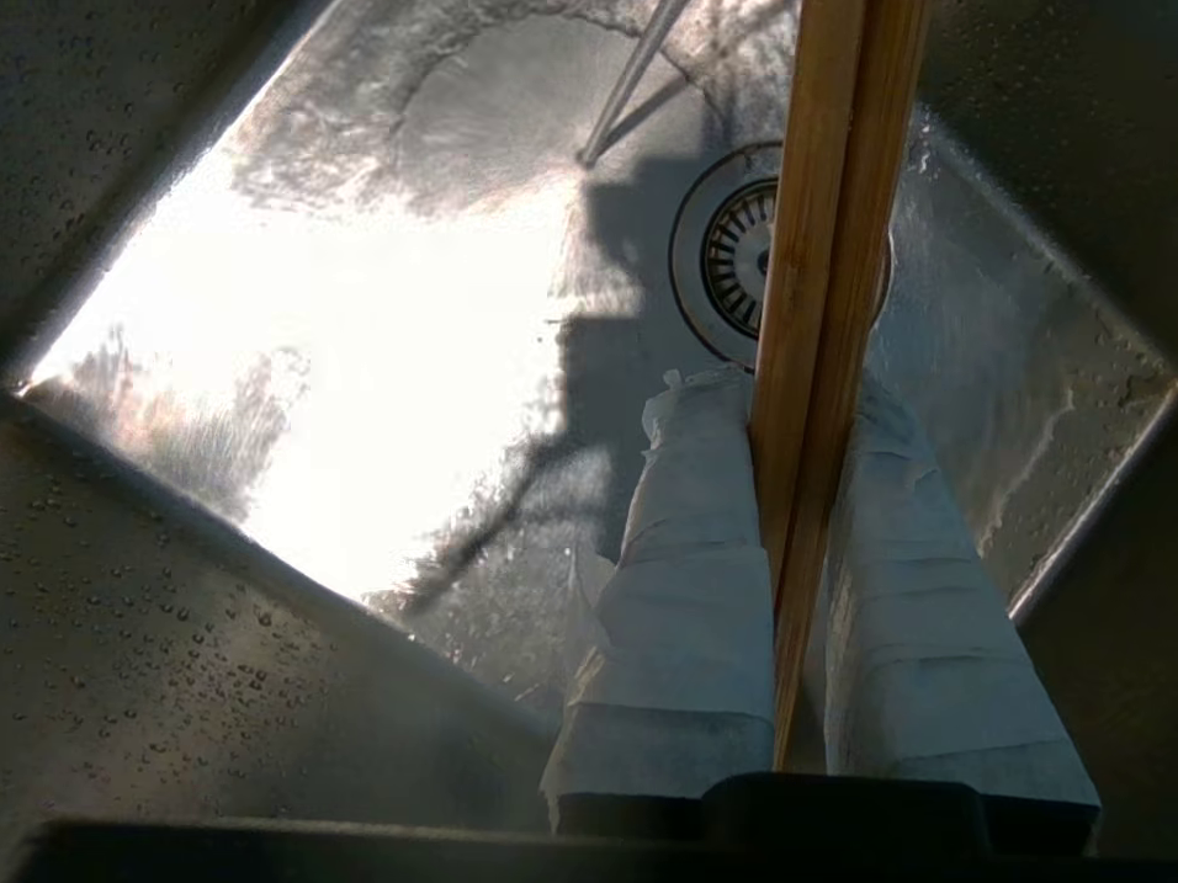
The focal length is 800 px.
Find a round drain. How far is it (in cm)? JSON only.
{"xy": [723, 222], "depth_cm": 40.1}
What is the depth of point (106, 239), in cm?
33.0
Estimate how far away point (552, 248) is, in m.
0.38
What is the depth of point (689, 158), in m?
0.39
